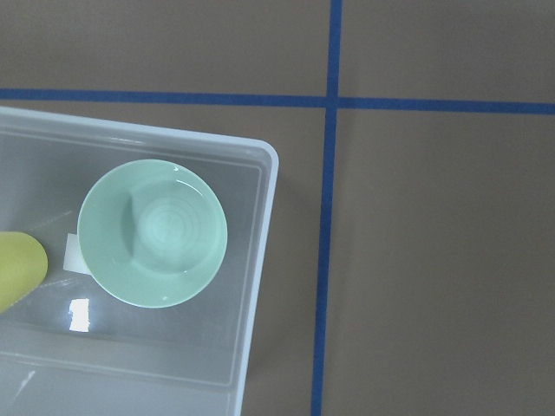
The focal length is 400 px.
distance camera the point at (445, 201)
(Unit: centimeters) 35.3 centimeters from the camera.
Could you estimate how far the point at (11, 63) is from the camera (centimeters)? I'd say 35.1 centimeters.
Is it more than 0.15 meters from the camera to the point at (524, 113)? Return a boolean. true
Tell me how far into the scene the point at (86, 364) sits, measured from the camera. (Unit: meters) Depth: 0.371 meters.
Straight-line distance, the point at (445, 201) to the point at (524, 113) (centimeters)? roughly 10.0 centimeters
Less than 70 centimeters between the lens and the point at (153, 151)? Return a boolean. true
